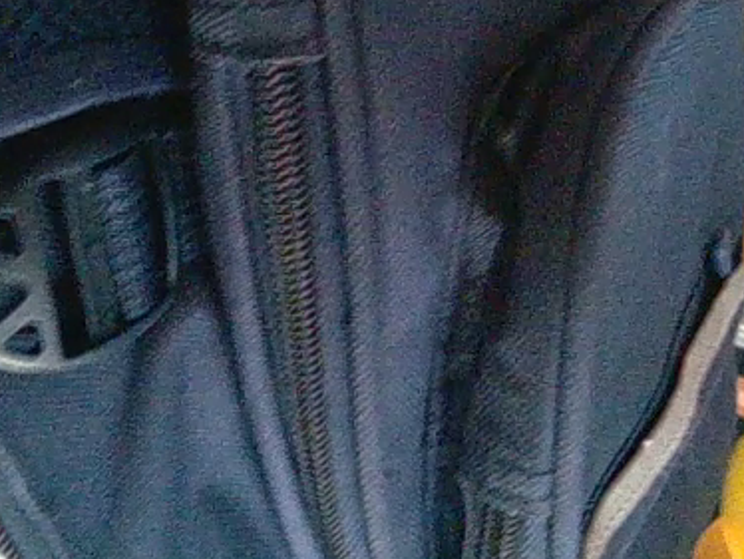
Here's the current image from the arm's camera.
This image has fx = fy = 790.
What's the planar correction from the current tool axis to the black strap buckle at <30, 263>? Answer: left: 41mm, up: 19mm
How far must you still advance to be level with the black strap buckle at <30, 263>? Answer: 17mm
